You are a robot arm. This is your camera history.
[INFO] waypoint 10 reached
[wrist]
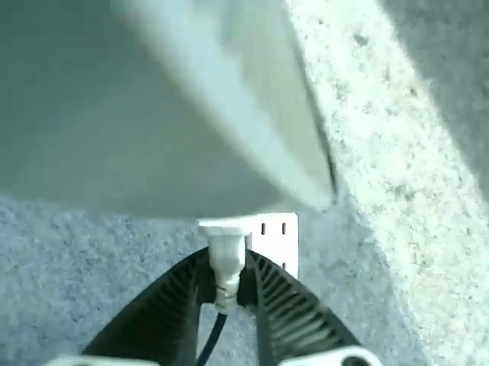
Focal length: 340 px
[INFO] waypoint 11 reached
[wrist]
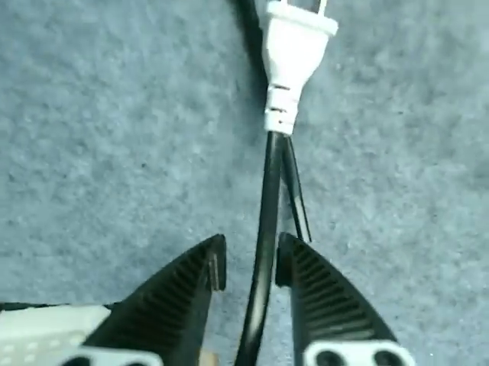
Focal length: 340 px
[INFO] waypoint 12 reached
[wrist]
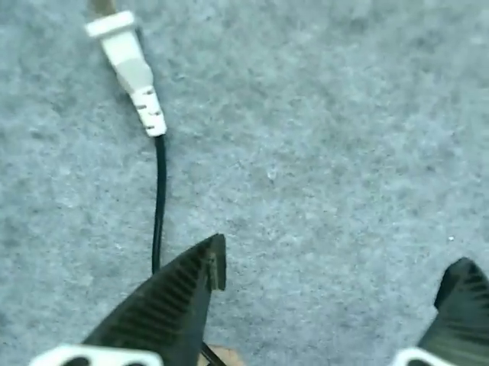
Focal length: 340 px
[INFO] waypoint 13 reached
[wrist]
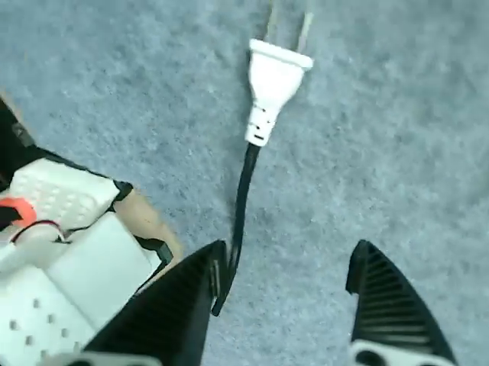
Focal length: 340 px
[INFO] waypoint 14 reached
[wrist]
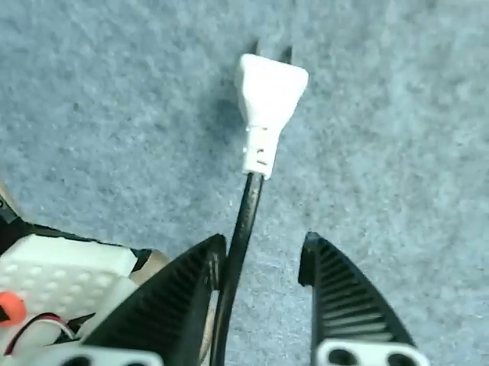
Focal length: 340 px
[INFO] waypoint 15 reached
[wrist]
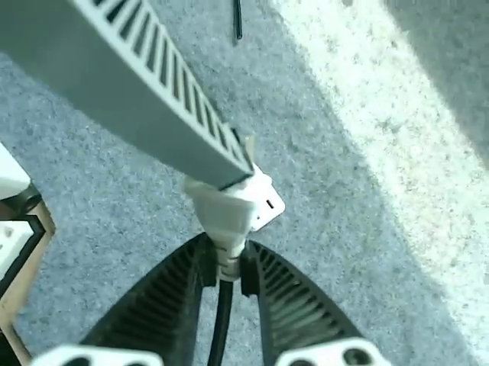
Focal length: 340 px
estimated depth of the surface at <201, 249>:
117 mm
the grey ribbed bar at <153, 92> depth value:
71 mm
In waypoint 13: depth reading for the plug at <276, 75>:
130 mm
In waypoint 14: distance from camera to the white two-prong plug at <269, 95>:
114 mm
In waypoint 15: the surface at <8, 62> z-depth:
230 mm
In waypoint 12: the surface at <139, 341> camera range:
79 mm
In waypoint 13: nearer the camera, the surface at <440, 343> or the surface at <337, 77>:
the surface at <440, 343>
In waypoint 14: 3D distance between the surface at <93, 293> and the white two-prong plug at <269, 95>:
119 mm
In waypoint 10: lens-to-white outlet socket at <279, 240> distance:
195 mm
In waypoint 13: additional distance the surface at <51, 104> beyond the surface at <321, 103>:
40 mm
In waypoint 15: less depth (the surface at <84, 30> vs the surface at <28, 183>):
the surface at <84, 30>
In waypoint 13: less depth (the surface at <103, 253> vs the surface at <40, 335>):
the surface at <40, 335>
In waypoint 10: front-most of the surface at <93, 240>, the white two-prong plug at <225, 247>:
the white two-prong plug at <225, 247>
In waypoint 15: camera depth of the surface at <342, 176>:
257 mm
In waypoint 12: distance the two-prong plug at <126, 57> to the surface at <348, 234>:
106 mm
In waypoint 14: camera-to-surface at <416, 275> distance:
165 mm
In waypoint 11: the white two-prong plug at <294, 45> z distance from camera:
105 mm
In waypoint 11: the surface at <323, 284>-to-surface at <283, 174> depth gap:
37 mm
